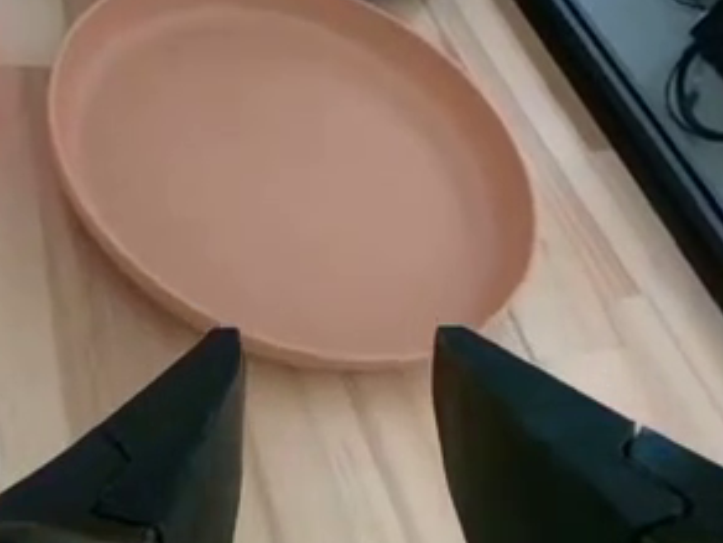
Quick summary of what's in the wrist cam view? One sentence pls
An empty pinkish-tan plate sits on a light wooden surface in front of two dark gripper fingers, with a black-edged grey object and a dark cable at the upper right.
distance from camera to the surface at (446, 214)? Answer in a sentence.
I'd say 32.6 centimeters.
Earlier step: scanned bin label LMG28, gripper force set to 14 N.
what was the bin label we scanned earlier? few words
Bin label LMG28
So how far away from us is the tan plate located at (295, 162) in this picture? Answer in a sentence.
The depth is 30.7 centimeters.
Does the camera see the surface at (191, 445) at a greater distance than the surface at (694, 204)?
no
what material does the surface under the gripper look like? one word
Wood
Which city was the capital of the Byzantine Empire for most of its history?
Constantinople was the Byzantine capital for most of the empire's history.
